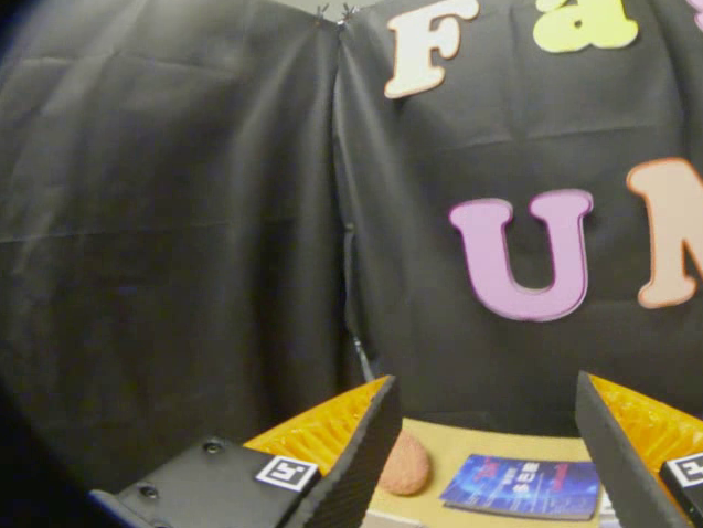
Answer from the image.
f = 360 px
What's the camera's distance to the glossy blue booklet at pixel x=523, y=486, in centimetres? 44.0 centimetres.
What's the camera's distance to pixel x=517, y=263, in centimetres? 67.9 centimetres.
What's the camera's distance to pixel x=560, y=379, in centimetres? 65.1 centimetres.
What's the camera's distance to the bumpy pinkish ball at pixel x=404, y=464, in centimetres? 54.5 centimetres.
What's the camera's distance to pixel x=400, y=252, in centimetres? 88.3 centimetres.
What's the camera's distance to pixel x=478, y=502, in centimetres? 43.6 centimetres.
